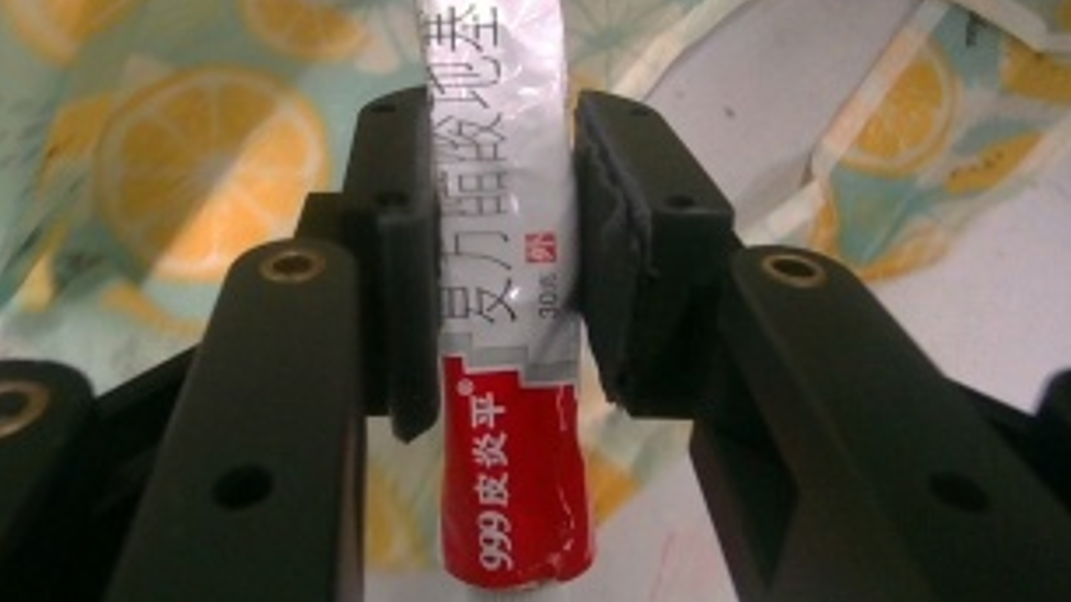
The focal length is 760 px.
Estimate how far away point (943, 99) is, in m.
0.219
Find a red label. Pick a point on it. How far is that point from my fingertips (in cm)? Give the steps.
Where the fingertips would meet: at (484, 194), depth ≈ 10.8 cm
Red label: at (516, 509), depth ≈ 8.9 cm
Ahead = object depth − fingertip depth = 8.9 − 10.8 = -1.9 cm
Right of the fingertips ≈ 0.3 cm
Down from the fingertips ≈ 3.8 cm
Straight-line distance = √(ahead² + right² + down²) = √((-1.9)² + 0.3² + 3.8²) = 4.3 cm
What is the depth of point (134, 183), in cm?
16.4
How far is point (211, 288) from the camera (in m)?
0.163
